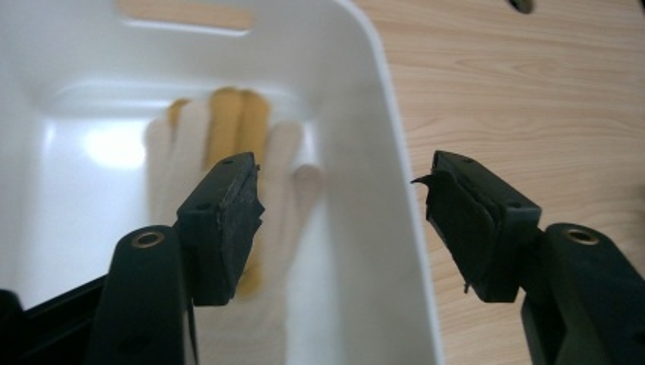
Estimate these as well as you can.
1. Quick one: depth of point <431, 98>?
Approximately 307 mm
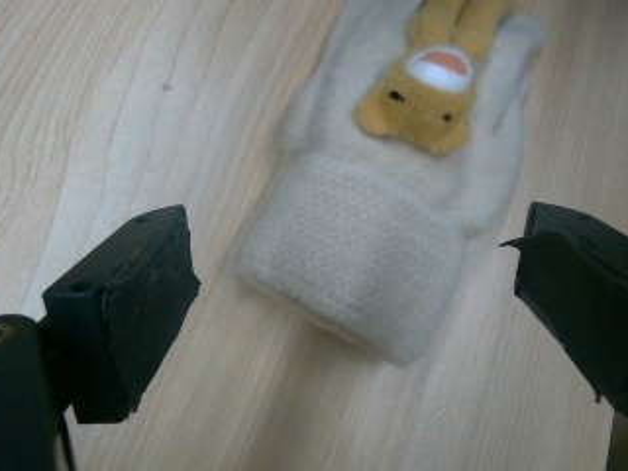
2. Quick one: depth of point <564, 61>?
Approximately 222 mm
